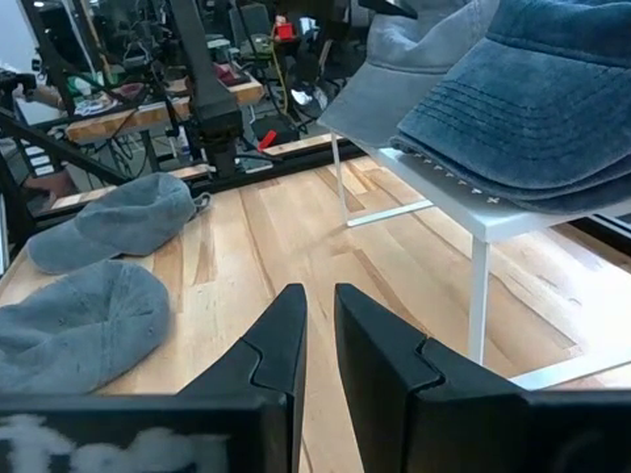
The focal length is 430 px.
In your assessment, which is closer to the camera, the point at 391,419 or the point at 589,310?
the point at 391,419

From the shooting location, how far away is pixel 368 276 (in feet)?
1.58

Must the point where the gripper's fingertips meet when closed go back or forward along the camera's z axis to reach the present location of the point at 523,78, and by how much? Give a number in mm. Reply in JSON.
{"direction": "forward", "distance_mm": 127}

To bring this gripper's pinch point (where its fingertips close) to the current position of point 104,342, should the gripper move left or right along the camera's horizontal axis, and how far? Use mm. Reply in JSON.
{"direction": "left", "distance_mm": 199}

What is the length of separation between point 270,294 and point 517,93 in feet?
1.05

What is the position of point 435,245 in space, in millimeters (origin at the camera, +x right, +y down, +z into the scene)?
(141, 10, 515)

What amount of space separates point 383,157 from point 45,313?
0.38 metres

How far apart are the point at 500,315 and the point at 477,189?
0.20 meters

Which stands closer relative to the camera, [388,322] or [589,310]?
[388,322]

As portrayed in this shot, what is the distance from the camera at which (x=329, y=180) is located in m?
0.73

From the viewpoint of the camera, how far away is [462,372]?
0.212 ft

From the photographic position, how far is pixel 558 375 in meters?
0.34

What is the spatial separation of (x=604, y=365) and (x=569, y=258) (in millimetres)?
151

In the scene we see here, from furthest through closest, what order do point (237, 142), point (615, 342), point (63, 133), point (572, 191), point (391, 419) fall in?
point (63, 133)
point (237, 142)
point (615, 342)
point (572, 191)
point (391, 419)

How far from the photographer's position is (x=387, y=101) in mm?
354

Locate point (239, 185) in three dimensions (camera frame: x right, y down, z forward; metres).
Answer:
(-0.139, -0.092, 0.770)

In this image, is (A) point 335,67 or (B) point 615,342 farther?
(A) point 335,67

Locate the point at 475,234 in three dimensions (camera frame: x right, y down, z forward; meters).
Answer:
(0.091, -0.001, 0.252)

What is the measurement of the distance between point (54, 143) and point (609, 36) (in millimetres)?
740

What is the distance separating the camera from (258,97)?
1754 millimetres

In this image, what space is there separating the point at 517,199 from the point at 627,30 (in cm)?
9.3

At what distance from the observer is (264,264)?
52.9cm

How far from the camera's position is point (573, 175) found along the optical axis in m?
0.23

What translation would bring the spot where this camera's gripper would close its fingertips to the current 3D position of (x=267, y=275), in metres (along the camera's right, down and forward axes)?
(-0.061, 0.028, 0.401)

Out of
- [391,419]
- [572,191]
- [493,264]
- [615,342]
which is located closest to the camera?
[391,419]

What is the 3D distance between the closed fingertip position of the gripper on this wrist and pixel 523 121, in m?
0.18

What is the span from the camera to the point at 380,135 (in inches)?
13.63
